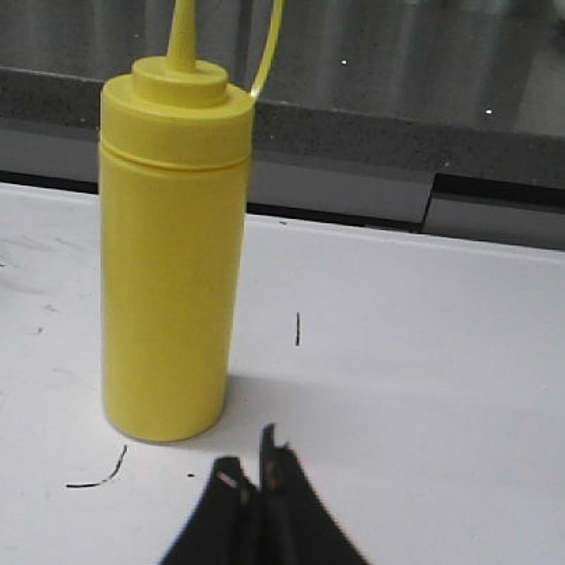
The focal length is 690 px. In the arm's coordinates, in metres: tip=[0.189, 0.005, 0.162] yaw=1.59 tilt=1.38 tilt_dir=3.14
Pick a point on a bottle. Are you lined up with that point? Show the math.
Bottle: at (172, 267)
Spot straight below the gripper: below the picture
Offset right in the picture ≈ -0.030 m
Offset up in the picture ≈ 0.170 m
Picture right, in the arm's axes = (cos(yaw), sin(yaw)) = (cos(1.59), sin(1.59)) = (-0.019, 1.000)
Picture up, in the arm's axes = (-sin(yaw), cos(yaw)) = (-1.000, -0.019)
Move = offset right × picture right + offset up × picture up = -0.030 × (-0.019, 1.000) + 0.170 × (-1.000, -0.019) = (-0.169, -0.033) m
Goal = tip + move = (0.189, 0.005) + (-0.169, -0.033) = (0.020, -0.028) m
Length of the move = √((-0.169)² + (-0.033)²) = 0.172 m
Lined up (within 0.02 m)? 0.172 ≥ 0.02, so no
